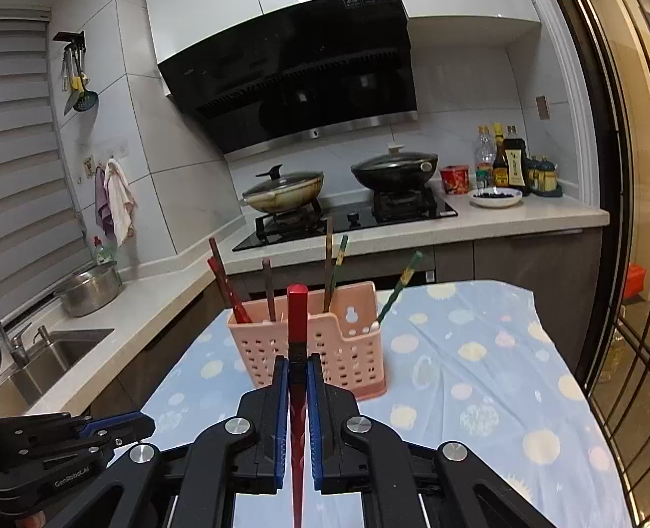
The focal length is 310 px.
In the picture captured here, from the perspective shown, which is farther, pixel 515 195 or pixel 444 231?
pixel 515 195

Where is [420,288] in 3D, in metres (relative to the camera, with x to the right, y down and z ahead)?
(0.202, 0.050, 0.632)

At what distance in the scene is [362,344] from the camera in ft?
1.201

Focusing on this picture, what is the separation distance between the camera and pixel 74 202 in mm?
976

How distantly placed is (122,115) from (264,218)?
676 mm

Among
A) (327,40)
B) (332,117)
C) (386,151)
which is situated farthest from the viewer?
(386,151)

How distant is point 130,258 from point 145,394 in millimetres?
643

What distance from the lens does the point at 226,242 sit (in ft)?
4.099

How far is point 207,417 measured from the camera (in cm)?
40.2

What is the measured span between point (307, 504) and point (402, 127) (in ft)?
4.499

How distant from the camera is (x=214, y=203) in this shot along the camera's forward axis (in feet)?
4.200

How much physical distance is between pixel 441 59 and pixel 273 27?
75.5cm

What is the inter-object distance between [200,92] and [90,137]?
469 millimetres

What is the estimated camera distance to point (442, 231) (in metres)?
0.814

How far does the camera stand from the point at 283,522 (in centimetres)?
23.4

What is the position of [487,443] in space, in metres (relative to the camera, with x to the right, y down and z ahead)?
(0.193, 0.200, 0.277)

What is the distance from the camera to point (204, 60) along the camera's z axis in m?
0.896

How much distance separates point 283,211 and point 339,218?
8.37 inches

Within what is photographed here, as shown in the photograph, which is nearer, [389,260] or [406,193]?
[389,260]

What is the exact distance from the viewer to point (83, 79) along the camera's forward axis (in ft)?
2.416

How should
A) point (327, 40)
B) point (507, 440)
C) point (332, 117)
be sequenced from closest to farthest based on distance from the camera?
point (507, 440) → point (327, 40) → point (332, 117)

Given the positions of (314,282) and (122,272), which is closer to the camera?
(314,282)

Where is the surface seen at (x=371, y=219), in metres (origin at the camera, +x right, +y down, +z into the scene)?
(0.160, -0.151, 1.039)
